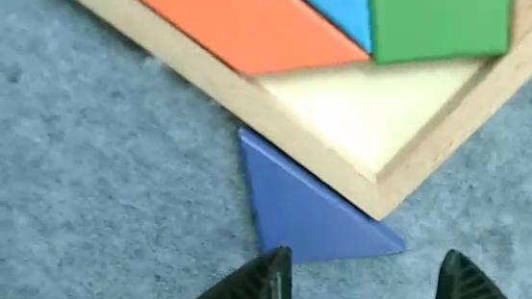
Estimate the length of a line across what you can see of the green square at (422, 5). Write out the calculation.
True size ≈ 3.5 cm
Opposite edges: (370, 5), (511, 5)
Apparent size = 511 - 370 = 141 px
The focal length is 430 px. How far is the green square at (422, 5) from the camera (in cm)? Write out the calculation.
Distance from the camera = focal length · true size / apparent size = 430 · 3.5 / 141 = 10.7 cm
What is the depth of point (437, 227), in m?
0.147
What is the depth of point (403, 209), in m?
0.145
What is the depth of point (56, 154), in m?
0.140
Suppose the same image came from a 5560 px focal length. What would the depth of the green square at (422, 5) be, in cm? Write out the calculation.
Distance from the camera = focal length · true size / apparent size = 5560 · 3.5 / 141 = 138.0 cm
